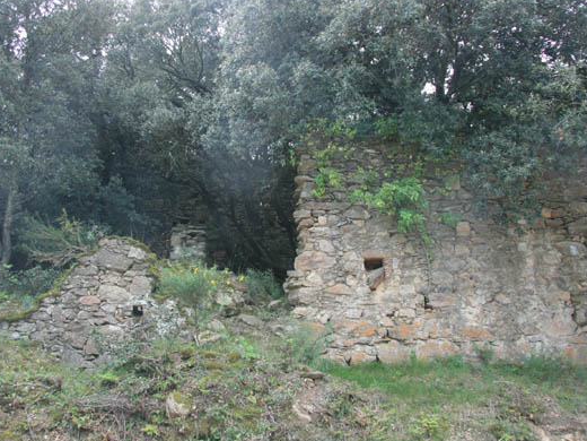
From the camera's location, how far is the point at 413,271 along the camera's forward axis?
683cm

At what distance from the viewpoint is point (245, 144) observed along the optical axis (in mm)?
8026

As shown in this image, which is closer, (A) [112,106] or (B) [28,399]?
(B) [28,399]

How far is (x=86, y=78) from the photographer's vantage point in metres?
10.6

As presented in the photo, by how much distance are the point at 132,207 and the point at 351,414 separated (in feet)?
25.0

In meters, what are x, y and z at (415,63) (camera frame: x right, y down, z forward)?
(1.79, -2.30, 7.04)

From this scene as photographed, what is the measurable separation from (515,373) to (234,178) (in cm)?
643

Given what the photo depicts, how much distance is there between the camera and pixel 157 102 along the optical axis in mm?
10359

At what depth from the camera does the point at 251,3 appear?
784 centimetres

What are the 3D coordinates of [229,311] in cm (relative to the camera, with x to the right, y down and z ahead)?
(-93, 131, 692)

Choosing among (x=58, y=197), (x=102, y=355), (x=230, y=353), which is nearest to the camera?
(x=230, y=353)

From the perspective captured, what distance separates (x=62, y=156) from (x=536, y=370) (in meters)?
9.22

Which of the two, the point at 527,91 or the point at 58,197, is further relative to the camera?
the point at 58,197

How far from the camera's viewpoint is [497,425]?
15.8 ft

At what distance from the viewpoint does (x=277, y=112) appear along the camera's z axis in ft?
23.8

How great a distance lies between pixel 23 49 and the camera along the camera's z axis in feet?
30.5

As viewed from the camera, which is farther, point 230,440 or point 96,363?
point 96,363

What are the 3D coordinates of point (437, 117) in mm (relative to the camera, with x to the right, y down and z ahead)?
(2056, -1486, 6921)

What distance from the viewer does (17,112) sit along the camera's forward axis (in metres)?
8.75

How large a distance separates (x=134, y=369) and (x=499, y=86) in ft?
20.4

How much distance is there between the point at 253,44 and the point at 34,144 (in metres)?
5.07

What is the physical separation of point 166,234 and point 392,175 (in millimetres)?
6037

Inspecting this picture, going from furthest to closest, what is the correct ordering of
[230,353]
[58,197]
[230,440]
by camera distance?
[58,197] → [230,353] → [230,440]
